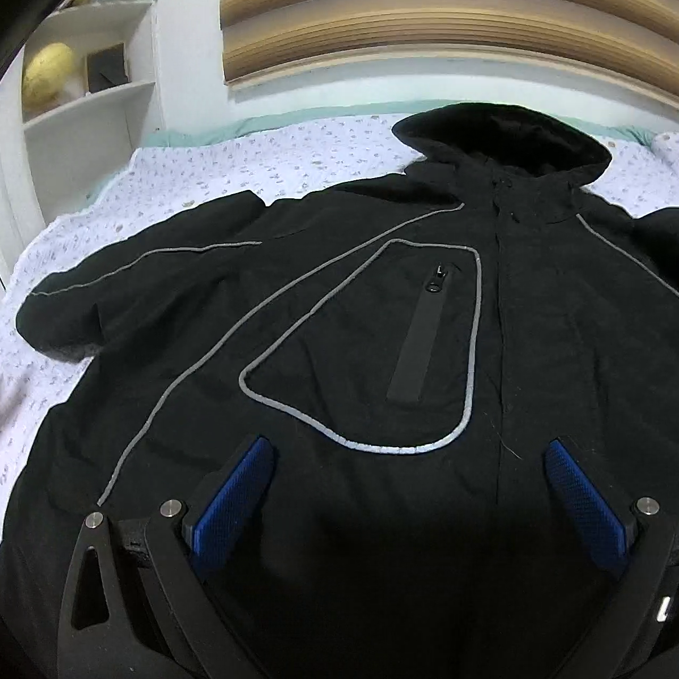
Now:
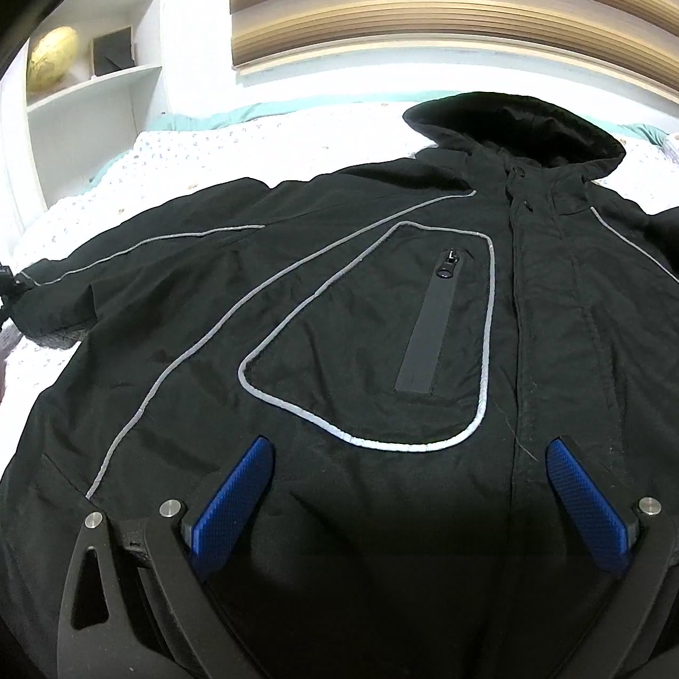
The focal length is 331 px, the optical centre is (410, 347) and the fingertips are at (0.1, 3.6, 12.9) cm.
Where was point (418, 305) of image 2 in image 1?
[408, 319]
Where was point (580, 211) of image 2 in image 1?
[566, 219]
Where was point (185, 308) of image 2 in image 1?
[188, 328]
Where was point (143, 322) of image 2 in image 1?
[150, 342]
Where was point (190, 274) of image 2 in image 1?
[192, 298]
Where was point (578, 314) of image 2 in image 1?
[562, 321]
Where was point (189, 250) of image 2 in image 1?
[190, 268]
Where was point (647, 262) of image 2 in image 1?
[633, 266]
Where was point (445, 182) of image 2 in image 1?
[434, 196]
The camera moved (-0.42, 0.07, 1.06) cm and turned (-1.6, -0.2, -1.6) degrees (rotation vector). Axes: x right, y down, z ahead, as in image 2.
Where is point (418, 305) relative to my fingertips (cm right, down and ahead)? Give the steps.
Same point in image 1: (408, 319)
Lens distortion: small
Corrected for the turn = (408, 319) rotated by (1.6, 0.2, 1.6) degrees = (410, 310)
Shift in x = 410 - 418 = -8 px, too small to triangulate
Depth: about 17.6 cm
Right of the camera = (x - centre x) * depth / focal length = (418 - 410) * 17.6 / 331 = 0.4 cm
Down from the camera = (y - centre y) * depth / focal length = (305 - 347) * 17.6 / 331 = -2.2 cm
From the fingertips = (right, down, depth) - fingertips = (0.4, -2.2, 17.6) - (0.1, 3.6, 12.9) = (0.3, -5.8, 4.7) cm
Would closing now pinch that exact spot? no
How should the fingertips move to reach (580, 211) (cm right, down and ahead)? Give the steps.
Same point in image 1: (566, 219)
Lens distortion: too large to triangulate
Depth: about 26.5 cm
Right of the camera: about 16.2 cm
Down from the camera: about -12.9 cm
From the fingertips = (right, down, depth) - fingertips = (16.2, -12.9, 26.5) - (0.1, 3.6, 12.9) = (16.1, -16.5, 13.6) cm
Would closing now pinch that exact spot? no
